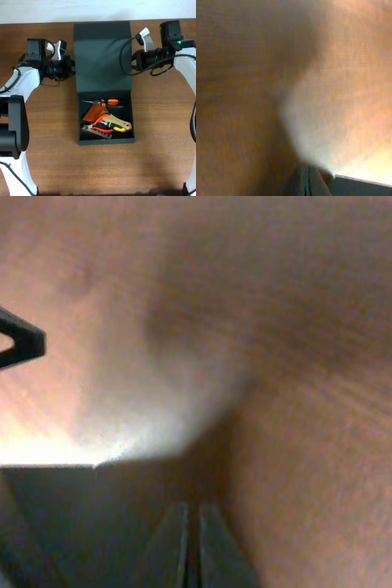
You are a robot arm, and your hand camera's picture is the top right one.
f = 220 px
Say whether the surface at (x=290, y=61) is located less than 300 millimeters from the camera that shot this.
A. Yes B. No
A
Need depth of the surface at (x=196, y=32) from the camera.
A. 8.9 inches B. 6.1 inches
B
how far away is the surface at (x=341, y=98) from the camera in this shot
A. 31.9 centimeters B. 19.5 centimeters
A
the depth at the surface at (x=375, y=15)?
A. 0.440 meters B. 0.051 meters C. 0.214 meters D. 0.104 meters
A
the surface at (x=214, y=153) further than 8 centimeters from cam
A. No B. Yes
B
